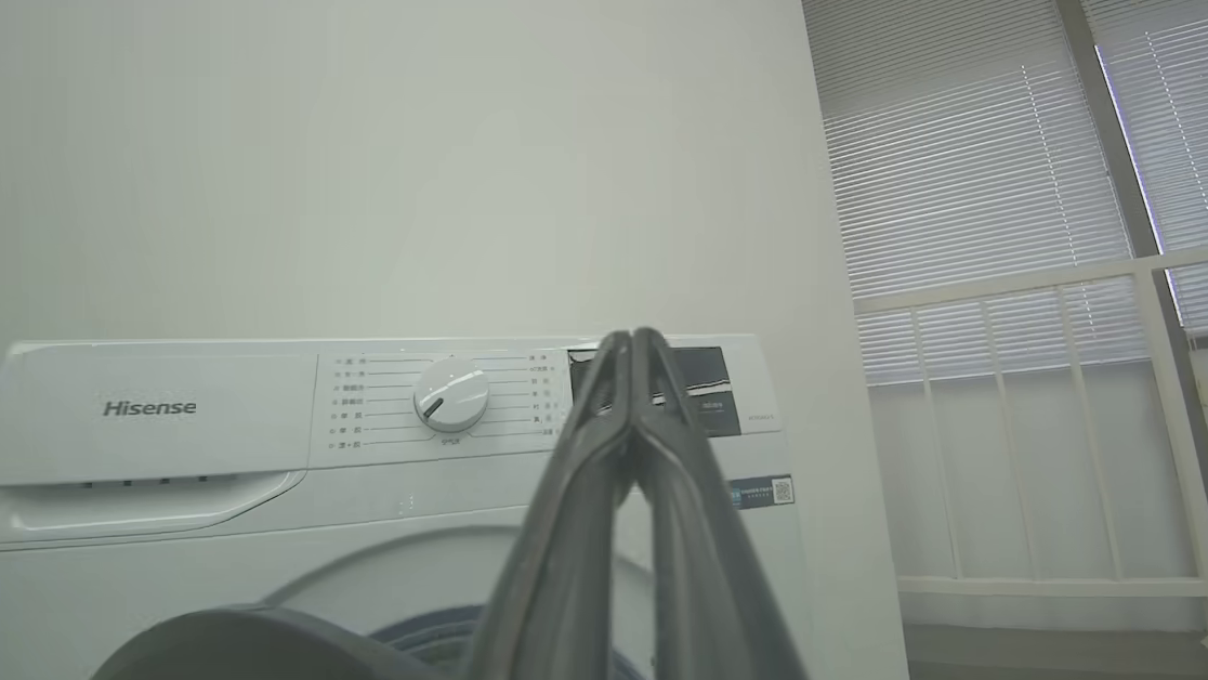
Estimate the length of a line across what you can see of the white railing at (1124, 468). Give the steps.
Physical size ≈ 83.7 cm
Edges: (1096, 264), (1143, 596)
Size in the image = √((1143 − 1096)² + (596 − 264)²) = 335 px
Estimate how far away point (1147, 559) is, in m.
1.266
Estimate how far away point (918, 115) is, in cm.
154.8
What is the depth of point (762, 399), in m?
0.500
